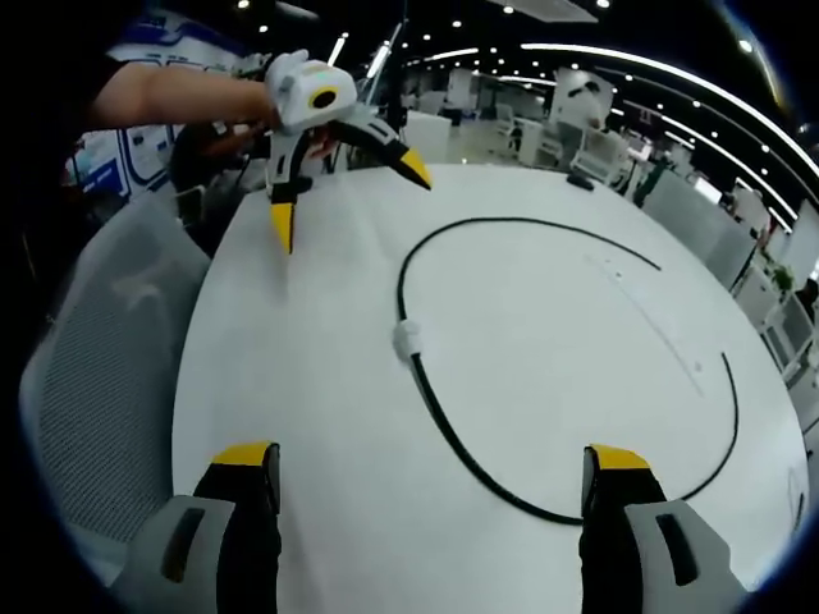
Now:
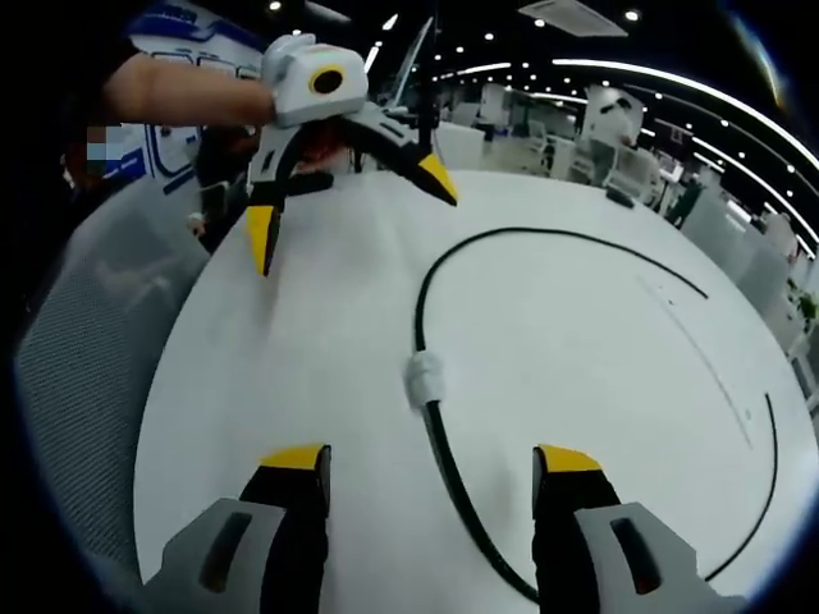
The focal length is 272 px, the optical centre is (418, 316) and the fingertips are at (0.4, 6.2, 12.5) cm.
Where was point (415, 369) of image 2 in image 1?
[400, 334]
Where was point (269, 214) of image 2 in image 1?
[289, 210]
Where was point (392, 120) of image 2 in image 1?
[378, 121]
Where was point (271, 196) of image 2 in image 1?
[287, 195]
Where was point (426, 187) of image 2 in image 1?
[408, 176]
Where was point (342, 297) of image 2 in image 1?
[334, 284]
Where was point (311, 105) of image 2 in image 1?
[311, 116]
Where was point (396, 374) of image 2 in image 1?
[385, 340]
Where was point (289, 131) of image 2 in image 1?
[294, 137]
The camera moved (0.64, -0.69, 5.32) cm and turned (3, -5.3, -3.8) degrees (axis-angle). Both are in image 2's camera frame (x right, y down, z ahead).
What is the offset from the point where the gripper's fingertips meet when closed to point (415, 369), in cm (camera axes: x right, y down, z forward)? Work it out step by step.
In image 1: (400, 334)
Lens distortion: small
Corrected for the turn = (400, 334) rotated by (-3, 5.3, 3.8) degrees = (424, 348)
Shift in y = 348 - 369 = -21 px
Pixels from centre = 348 - 316 = 32 px
Depth = (focal length × move down - pixels from centre × move ahead) / shift = (272 × (-0.69) - 32 × 5.32) / (-21) = (-187.68 - 170.24) / (-21) = -357.92 / (-21) = 17.0 cm
Right of the camera = (x - centre x) × depth / focal length = (415 - 418) × 17.0 / 272 = -0.2 cm
Down from the camera = (y - centre y) × depth / focal length = (369 - 316) × 17.0 / 272 = 3.3 cm
From the fingertips = (right, down, depth) - fingertips = (-0.2, 3.3, 17.0) - (0.4, 6.2, 12.5) = (-0.6, -2.9, 4.5) cm
Would the fingertips close on that exact spot? no
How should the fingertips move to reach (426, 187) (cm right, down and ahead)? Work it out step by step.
In image 1: (408, 176)
Lens distortion: too large to triangulate
Depth by eye ≈ 21.6 cm
Right of the camera ≈ 0.7 cm
Down from the camera ≈ -11.2 cm
From the fingertips = (right, down, depth) - fingertips = (0.7, -11.2, 21.6) - (0.4, 6.2, 12.5) = (0.3, -17.4, 9.1) cm
Would the fingertips close on that exact spot? no
